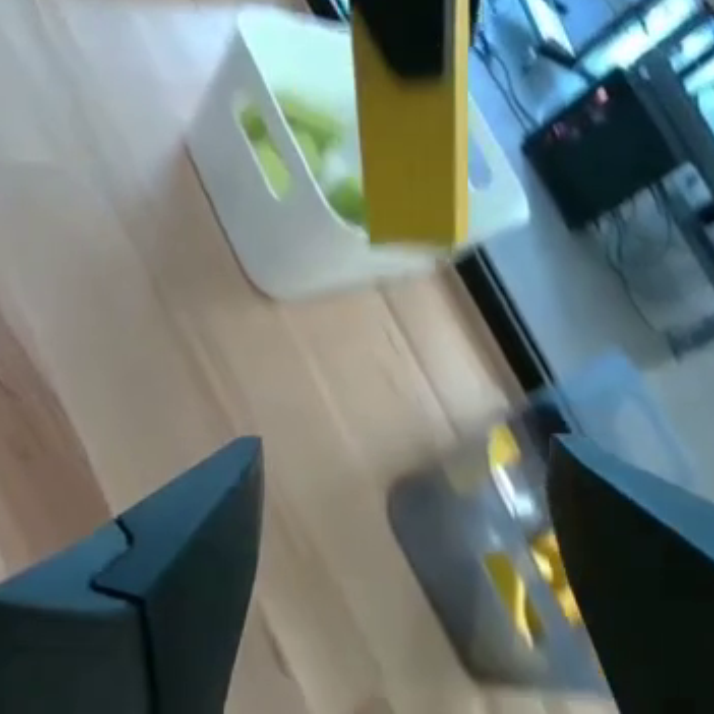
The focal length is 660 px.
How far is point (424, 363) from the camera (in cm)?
43.9
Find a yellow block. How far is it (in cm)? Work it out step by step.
Pixel: (411, 110)
Opposite edges: (359, 114), (466, 114)
Span in the image = 466 - 359 = 107 px
True span ~ 2.5 cm
Depth = focal length * true span / span in the image = 660 * 2.5 / 107 = 15.4 cm
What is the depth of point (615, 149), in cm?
272.7
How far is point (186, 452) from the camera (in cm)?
30.4
